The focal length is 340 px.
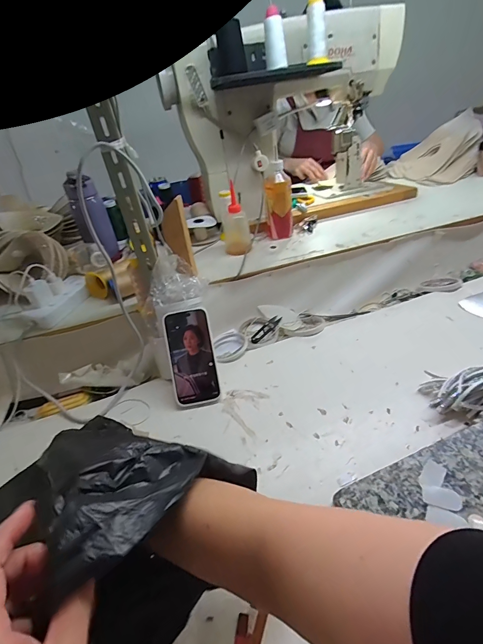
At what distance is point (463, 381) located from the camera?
525mm

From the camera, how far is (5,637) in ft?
0.574

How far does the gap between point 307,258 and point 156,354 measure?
400mm

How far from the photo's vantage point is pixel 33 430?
60.1cm

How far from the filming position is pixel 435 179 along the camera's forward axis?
110.1cm

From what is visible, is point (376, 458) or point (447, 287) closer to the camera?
point (376, 458)

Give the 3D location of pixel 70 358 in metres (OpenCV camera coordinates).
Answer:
(-0.349, 0.074, 0.690)

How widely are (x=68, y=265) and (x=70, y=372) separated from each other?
10.65 inches

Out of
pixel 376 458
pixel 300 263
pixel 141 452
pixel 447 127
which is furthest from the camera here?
pixel 447 127

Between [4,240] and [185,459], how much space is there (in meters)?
0.748

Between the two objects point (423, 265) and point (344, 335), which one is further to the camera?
point (423, 265)

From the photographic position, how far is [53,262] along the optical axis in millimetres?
733

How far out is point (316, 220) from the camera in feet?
3.044

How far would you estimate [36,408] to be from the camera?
26.04 inches

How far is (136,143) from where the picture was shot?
995mm

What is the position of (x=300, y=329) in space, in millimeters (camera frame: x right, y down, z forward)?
(129, 17, 735)

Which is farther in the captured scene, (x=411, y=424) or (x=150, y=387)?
(x=150, y=387)

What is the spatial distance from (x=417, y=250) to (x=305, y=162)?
1.856 feet

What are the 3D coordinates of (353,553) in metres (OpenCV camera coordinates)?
(0.066, 0.136, 0.199)

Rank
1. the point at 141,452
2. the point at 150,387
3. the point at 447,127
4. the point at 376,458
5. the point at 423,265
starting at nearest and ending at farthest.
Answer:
the point at 141,452
the point at 376,458
the point at 150,387
the point at 423,265
the point at 447,127

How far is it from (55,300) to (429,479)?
28.68 inches

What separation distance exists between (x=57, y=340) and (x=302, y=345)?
19.56 inches

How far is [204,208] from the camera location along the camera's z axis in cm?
100.2
